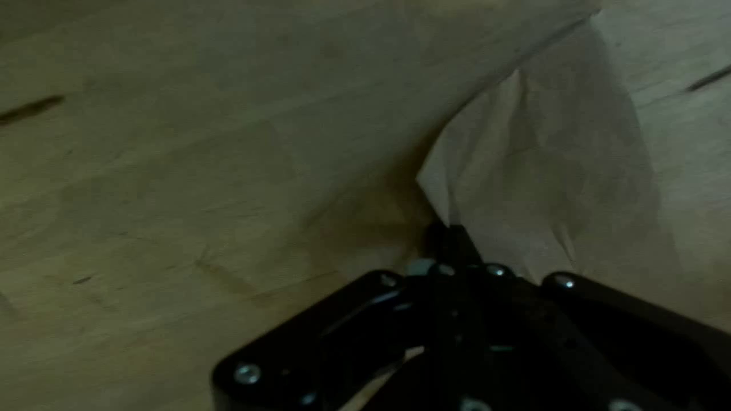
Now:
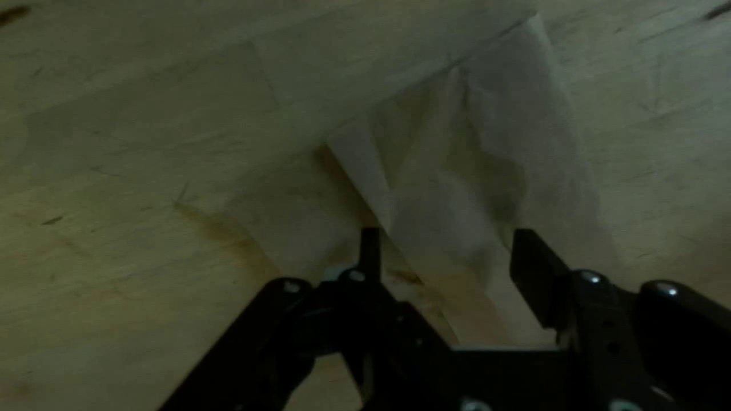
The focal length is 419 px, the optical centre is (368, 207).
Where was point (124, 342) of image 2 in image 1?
[148, 386]
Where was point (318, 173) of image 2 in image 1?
[333, 232]
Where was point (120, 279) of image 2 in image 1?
[146, 331]
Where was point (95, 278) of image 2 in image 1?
[122, 330]
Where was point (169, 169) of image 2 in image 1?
[192, 232]
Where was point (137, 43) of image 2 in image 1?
[163, 124]
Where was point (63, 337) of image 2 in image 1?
[91, 383]
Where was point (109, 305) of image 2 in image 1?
[135, 353]
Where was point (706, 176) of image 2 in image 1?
[702, 224]
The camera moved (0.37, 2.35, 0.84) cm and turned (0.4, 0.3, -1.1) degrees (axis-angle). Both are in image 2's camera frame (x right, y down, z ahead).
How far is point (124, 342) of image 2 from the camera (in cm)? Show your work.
Same point in image 1: (148, 386)
Lens distortion: small
Without the rotation = (148, 386) rotated by (-0.4, -0.3, 1.1) degrees = (141, 386)
Disparity in y = 386 - 342 = 44 px
Pixels from centre = 386 - 207 = 179 px
Depth = (focal length * move down - pixels from centre * move ahead) / disparity = (419 * 2.35 - 179 * 0.84) / 44 = (984.65 - 150.36) / 44 = 834.29 / 44 = 19.0 cm
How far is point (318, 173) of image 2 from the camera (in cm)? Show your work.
Same point in image 1: (333, 232)
Lens distortion: small
Without the rotation = (333, 232) rotated by (-0.4, -0.3, 1.1) degrees = (330, 234)
Disparity in y = 234 - 173 = 61 px
Pixels from centre = 234 - 207 = 27 px
Depth = (focal length * move down - pixels from centre * move ahead) / disparity = (419 * 2.35 - 27 * 0.84) / 61 = (984.65 - 22.68) / 61 = 961.97 / 61 = 15.8 cm
